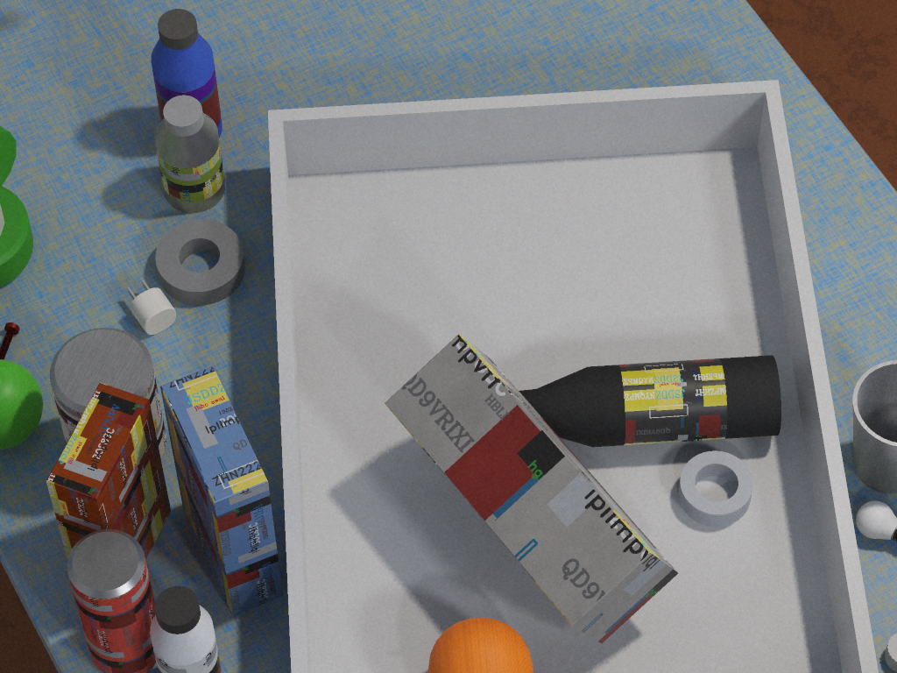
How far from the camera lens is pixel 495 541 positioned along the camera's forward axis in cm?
197.2

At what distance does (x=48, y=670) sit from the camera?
2.941 meters

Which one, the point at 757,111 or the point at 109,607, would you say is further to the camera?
the point at 757,111

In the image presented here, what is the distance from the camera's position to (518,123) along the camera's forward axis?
2.113m

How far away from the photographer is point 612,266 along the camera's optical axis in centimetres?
210.0

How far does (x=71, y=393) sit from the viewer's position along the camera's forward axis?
6.290 ft

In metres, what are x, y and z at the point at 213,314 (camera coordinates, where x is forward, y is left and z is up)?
(2.083, 0.182, 0.017)

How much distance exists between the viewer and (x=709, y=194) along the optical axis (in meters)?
2.137

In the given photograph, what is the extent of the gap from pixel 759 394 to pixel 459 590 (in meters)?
0.262

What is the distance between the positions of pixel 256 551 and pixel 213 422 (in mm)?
106

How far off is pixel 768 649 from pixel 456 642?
0.237 meters

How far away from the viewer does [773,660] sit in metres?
1.919

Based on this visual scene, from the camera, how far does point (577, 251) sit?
2108 millimetres

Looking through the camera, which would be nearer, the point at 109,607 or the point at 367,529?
the point at 109,607

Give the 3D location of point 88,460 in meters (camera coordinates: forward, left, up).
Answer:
(1.828, 0.245, -0.084)

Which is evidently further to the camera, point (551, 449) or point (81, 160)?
point (81, 160)

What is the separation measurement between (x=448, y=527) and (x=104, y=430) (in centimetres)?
28.3

